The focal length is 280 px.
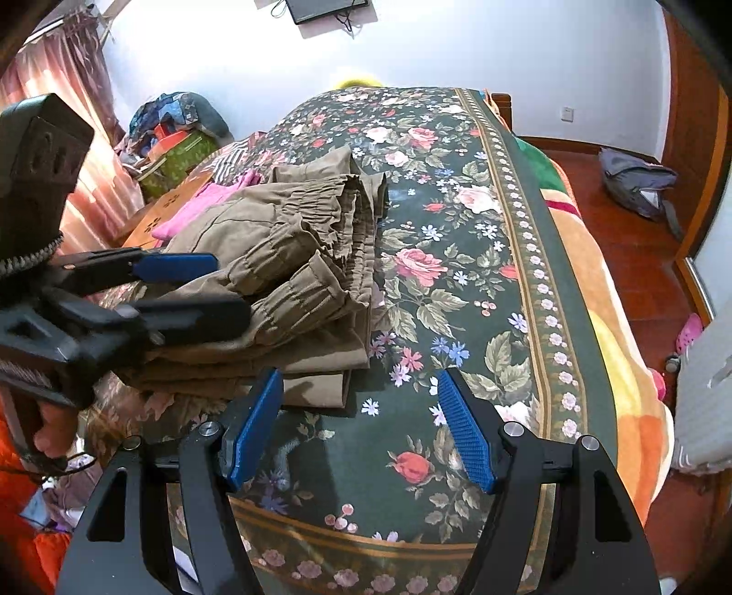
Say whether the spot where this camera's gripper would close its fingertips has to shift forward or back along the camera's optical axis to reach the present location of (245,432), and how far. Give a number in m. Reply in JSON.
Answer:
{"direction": "back", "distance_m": 0.055}

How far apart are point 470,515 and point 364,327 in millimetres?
119

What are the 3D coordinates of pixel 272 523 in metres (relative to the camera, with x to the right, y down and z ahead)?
(-0.039, 0.101, 0.097)

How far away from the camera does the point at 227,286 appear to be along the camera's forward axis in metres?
0.13

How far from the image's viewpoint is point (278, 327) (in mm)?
125

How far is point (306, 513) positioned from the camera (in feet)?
0.34

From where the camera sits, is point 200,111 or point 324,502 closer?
point 324,502

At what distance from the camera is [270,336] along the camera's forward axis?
0.12m

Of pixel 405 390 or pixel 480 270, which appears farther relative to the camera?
pixel 480 270

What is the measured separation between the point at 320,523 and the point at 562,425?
15.2 centimetres

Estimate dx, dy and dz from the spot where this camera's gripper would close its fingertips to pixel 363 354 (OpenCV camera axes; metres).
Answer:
(0.002, -0.012, 0.005)

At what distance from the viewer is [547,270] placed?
0.732 ft

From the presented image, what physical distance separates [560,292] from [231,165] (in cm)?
118.1

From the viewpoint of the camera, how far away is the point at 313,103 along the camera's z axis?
681 millimetres

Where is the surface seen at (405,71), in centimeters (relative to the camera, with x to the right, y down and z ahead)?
(25.7, -125.2, 112.4)

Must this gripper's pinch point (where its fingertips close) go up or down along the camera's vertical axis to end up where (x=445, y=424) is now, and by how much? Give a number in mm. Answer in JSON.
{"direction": "down", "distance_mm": 32}

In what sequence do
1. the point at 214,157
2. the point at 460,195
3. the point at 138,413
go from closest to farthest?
1. the point at 138,413
2. the point at 460,195
3. the point at 214,157

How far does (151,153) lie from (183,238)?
1794mm

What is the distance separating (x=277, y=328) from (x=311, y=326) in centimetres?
1.6

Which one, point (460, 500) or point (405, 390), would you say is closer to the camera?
point (460, 500)

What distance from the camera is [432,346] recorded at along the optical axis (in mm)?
179

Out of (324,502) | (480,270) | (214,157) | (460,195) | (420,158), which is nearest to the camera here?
(324,502)

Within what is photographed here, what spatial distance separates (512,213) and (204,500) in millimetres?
350

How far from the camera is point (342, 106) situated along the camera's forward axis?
624mm

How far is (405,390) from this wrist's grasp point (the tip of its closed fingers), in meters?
0.04

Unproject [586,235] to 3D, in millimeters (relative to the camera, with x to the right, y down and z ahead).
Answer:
(269, -80, 244)

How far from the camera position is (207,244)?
17.5 cm
